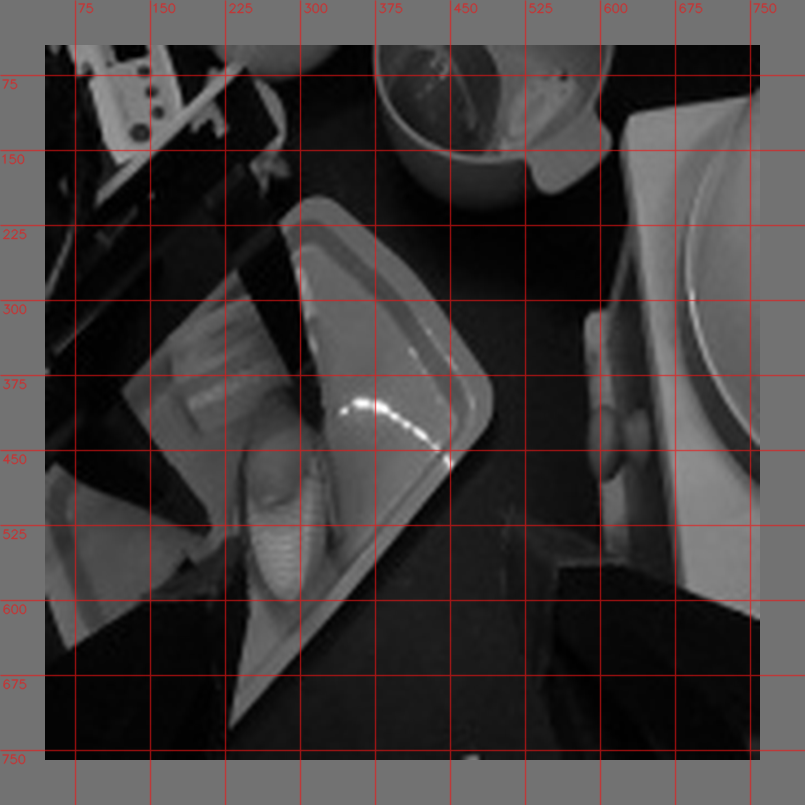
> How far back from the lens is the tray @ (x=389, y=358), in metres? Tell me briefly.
Maybe 0.370m.
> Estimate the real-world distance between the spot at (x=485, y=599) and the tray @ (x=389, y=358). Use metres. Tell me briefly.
Approximately 0.109m.
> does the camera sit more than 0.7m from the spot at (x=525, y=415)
no
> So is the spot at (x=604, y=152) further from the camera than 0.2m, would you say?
yes
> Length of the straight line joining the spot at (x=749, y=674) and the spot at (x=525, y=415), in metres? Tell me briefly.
My estimate is 0.267m.
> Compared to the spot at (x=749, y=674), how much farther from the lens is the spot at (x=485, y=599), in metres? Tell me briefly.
It's 0.235m farther away.
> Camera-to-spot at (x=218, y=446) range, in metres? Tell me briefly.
Roughly 0.364m from the viewpoint.
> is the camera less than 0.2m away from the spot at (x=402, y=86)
no
